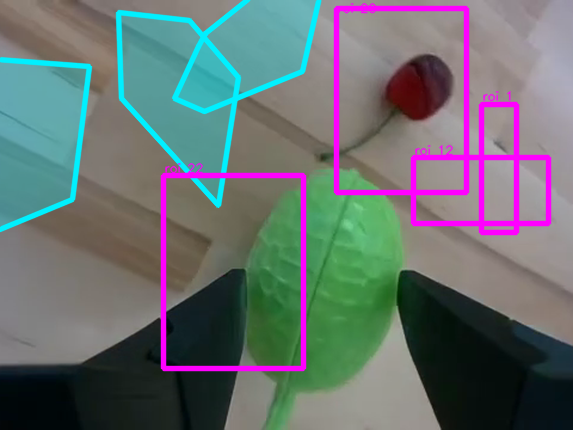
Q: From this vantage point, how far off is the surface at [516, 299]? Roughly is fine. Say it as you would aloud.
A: Eighteen centimetres
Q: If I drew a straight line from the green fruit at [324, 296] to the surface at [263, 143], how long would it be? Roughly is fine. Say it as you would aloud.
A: Six centimetres
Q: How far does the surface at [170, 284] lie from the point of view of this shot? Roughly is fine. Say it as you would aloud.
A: Thirteen centimetres
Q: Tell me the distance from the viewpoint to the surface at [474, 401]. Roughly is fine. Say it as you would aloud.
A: Seven centimetres
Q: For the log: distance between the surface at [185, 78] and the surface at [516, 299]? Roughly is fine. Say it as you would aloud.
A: Seventeen centimetres
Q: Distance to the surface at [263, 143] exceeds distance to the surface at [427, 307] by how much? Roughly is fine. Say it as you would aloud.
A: Five centimetres
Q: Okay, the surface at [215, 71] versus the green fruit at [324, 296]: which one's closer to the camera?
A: The green fruit at [324, 296]
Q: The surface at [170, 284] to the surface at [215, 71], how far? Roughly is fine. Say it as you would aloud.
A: Seven centimetres
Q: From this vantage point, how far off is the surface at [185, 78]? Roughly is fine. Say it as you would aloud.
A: Thirteen centimetres
